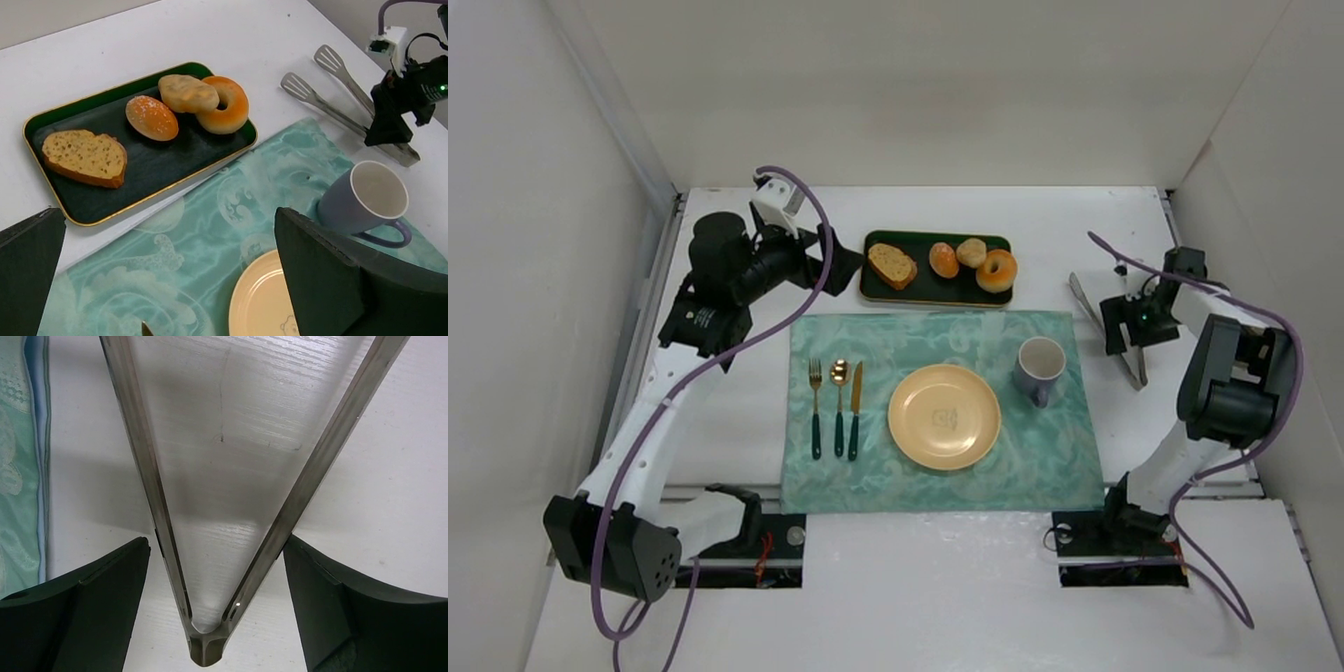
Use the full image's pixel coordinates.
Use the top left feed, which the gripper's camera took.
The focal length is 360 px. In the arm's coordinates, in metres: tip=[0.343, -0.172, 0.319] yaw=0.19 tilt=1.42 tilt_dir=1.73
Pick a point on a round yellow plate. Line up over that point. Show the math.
Round yellow plate: at (259, 316)
Spot straight below the gripper: (124, 321)
Error right in the picture ≈ 0.164 m
Error up in the picture ≈ 0.009 m
Picture right, in the arm's axes = (cos(yaw), sin(yaw)) = (cos(0.19), sin(0.19)) = (0.982, 0.189)
Picture up, in the arm's axes = (-sin(yaw), cos(yaw)) = (-0.189, 0.982)
Move = error right × picture right + error up × picture up = 0.164 × (0.982, 0.189) + 0.009 × (-0.189, 0.982) = (0.159, 0.040) m
New position = tip + move = (0.343, -0.172) + (0.159, 0.040) = (0.502, -0.132) m
Distance to move = √(0.159² + 0.040²) = 0.164 m
Lined up before the move (within 0.02 m)? 0.164 ≥ 0.02, so no
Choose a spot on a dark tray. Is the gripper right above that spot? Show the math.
Dark tray: at (159, 172)
Spot straight below the gripper: (124, 321)
Error right in the picture ≈ 0.034 m
Error up in the picture ≈ 0.199 m
Picture right, in the arm's axes = (cos(yaw), sin(yaw)) = (cos(0.19), sin(0.19)) = (0.982, 0.189)
Picture up, in the arm's axes = (-sin(yaw), cos(yaw)) = (-0.189, 0.982)
Move = error right × picture right + error up × picture up = 0.034 × (0.982, 0.189) + 0.199 × (-0.189, 0.982) = (-0.004, 0.202) m
New position = tip + move = (0.343, -0.172) + (-0.004, 0.202) = (0.339, 0.030) m
Distance to move = √((-0.004)² + 0.202²) = 0.202 m
Lined up (within 0.02 m)? 0.202 ≥ 0.02, so no
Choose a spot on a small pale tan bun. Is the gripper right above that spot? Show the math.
Small pale tan bun: at (187, 92)
Spot straight below the gripper: (124, 321)
Error right in the picture ≈ 0.061 m
Error up in the picture ≈ 0.289 m
Picture right, in the arm's axes = (cos(yaw), sin(yaw)) = (cos(0.19), sin(0.19)) = (0.982, 0.189)
Picture up, in the arm's axes = (-sin(yaw), cos(yaw)) = (-0.189, 0.982)
Move = error right × picture right + error up × picture up = 0.061 × (0.982, 0.189) + 0.289 × (-0.189, 0.982) = (0.005, 0.295) m
New position = tip + move = (0.343, -0.172) + (0.005, 0.295) = (0.348, 0.123) m
Distance to move = √(0.005² + 0.295²) = 0.295 m
Lined up (within 0.02 m)? 0.295 ≥ 0.02, so no
